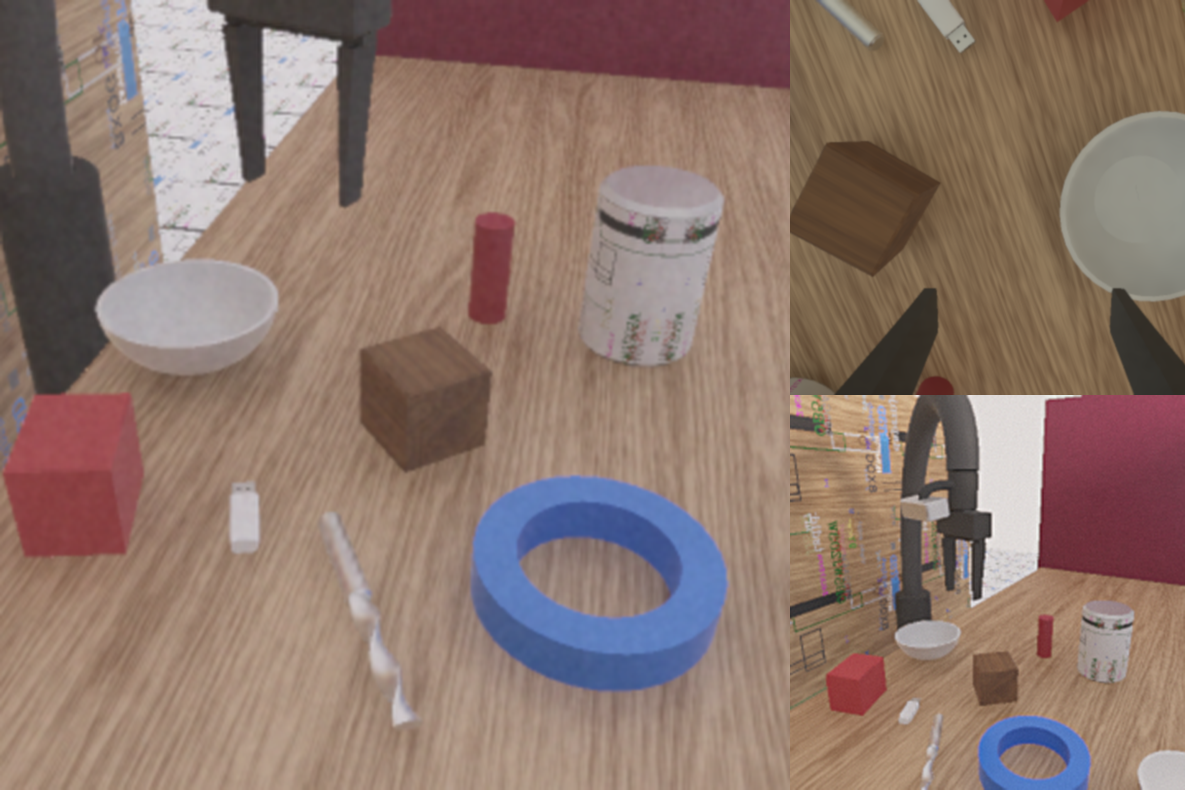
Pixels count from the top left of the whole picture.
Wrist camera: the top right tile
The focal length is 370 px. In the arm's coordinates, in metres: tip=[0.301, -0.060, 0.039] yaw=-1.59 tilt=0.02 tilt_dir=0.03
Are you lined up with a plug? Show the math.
Plug: pixel (948, 23)
Where the gripper would land: (1025, 225)
Offset right in the picture ~ -0.046 m
Offset up in the picture ~ 0.125 m
Picture right, in the arm's axes = (cos(yaw), sin(yaw)) = (cos(-1.59), sin(-1.59)) = (-0.019, -1.000)
Picture up, in the arm's axes = (-sin(yaw), cos(yaw)) = (1.000, -0.019)
Move = offset right * picture right + offset up * picture up = -0.046 * (-0.019, -1.000) + 0.125 * (1.000, -0.019) = (0.126, 0.044) m
Goal = tip + move = (0.301, -0.060) + (0.126, 0.044) = (0.427, -0.016) m
Distance to move = sqrt(0.126**2 + 0.044**2) = 0.133 m
Lined up (within 0.02 m)? 0.133 >= 0.02, so no
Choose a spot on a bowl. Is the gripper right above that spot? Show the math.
Bowl: pixel (1156, 206)
Where the gripper would land: (1025, 225)
Offset right in the picture ~ 0.088 m
Offset up in the picture ~ 0.015 m
Picture right, in the arm's axes = (cos(yaw), sin(yaw)) = (cos(-1.59), sin(-1.59)) = (-0.019, -1.000)
Picture up, in the arm's axes = (-sin(yaw), cos(yaw)) = (1.000, -0.019)
Move = offset right * picture right + offset up * picture up = 0.088 * (-0.019, -1.000) + 0.015 * (1.000, -0.019) = (0.013, -0.088) m
Goal = tip + move = (0.301, -0.060) + (0.013, -0.088) = (0.314, -0.148) m
Distance to move = sqrt(0.013**2 + (-0.088)**2) = 0.089 m
Lined up (within 0.02 m)? 0.089 >= 0.02, so no
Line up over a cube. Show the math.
Cube: pixel (860, 205)
Where the gripper would land: (1025, 225)
Offset right in the picture ~ -0.086 m
Offset up in the picture ~ 0.023 m
Picture right, in the arm's axes = (cos(yaw), sin(yaw)) = (cos(-1.59), sin(-1.59)) = (-0.019, -1.000)
Picture up, in the arm's axes = (-sin(yaw), cos(yaw)) = (1.000, -0.019)
Move = offset right * picture right + offset up * picture up = -0.086 * (-0.019, -1.000) + 0.023 * (1.000, -0.019) = (0.025, 0.086) m
Goal = tip + move = (0.301, -0.060) + (0.025, 0.086) = (0.326, 0.026) m
Distance to move = sqrt(0.025**2 + 0.086**2) = 0.090 m
Lined up to begin with (within 0.02 m)? 0.090 >= 0.02, so no
